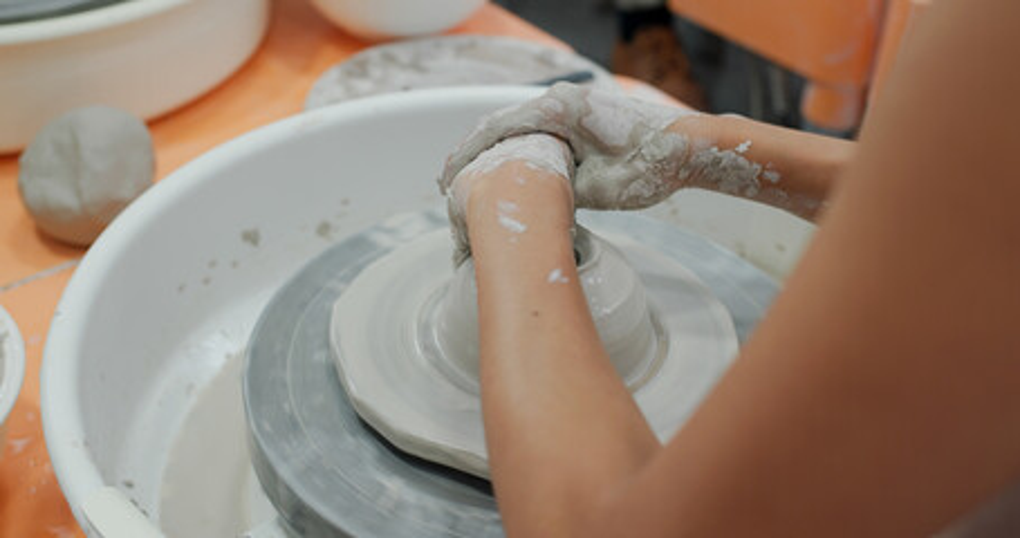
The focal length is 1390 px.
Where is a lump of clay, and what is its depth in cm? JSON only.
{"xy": [86, 171], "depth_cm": 99.8}
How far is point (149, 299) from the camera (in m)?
0.939
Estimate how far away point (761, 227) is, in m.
1.037
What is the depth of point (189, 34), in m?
1.129
